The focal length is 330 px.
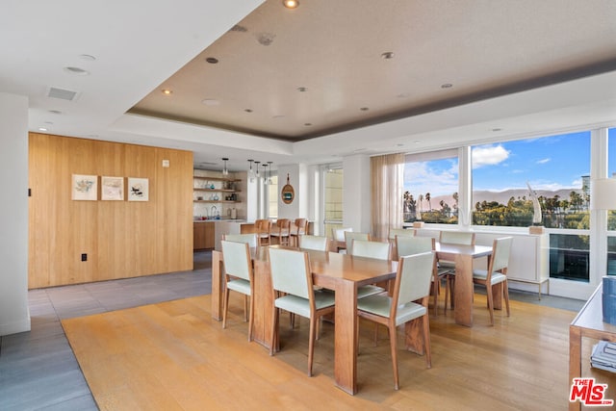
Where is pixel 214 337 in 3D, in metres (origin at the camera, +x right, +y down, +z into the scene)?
(-0.90, 1.27, 3.19)

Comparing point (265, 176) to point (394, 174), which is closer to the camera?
point (394, 174)

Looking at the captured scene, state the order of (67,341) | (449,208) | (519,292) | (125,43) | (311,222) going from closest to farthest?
(125,43)
(67,341)
(519,292)
(449,208)
(311,222)

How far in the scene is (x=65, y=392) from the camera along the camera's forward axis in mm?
2275

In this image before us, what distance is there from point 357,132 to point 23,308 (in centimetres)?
499

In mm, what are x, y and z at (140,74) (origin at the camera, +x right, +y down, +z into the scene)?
(-1401, -1092, 2766)

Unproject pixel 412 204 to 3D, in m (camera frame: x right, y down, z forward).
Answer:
(2.07, -0.02, 6.57)

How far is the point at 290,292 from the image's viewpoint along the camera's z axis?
2.68 m

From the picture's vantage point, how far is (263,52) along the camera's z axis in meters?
3.04

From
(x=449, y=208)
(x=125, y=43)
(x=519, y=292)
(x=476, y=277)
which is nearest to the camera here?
(x=125, y=43)

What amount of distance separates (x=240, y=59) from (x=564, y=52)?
2986 mm

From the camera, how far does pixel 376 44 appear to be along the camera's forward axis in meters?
2.87

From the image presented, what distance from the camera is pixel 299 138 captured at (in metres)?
7.18

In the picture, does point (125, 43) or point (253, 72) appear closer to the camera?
point (125, 43)

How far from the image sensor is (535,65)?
10.9 ft

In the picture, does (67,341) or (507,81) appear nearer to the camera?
(67,341)

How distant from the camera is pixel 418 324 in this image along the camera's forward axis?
112 inches

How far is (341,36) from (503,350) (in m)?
3.03

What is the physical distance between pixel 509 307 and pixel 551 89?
2.55m

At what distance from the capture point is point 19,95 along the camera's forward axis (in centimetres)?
332

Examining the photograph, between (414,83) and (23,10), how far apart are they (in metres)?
3.46

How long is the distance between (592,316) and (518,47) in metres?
2.31

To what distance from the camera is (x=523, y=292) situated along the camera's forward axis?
498 cm
